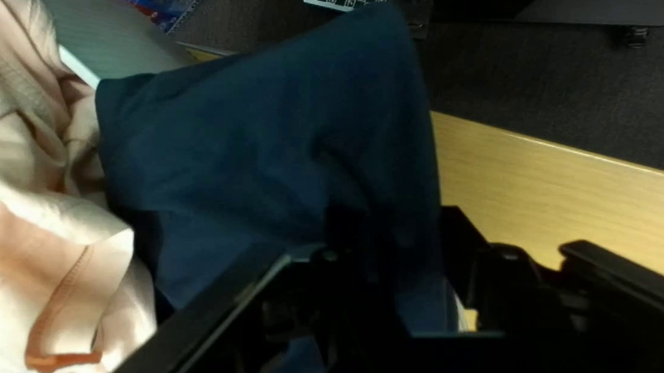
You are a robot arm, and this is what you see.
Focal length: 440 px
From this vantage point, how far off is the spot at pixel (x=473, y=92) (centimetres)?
Around 99.7 centimetres.
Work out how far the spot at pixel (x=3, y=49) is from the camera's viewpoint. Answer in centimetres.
It's 17.8 centimetres away.
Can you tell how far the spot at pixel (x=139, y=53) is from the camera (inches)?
It's 9.7 inches away.
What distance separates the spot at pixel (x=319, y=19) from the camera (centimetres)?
Maybe 105.7 centimetres.
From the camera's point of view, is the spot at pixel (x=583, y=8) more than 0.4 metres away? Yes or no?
yes
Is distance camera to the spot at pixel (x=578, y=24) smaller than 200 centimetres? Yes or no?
yes
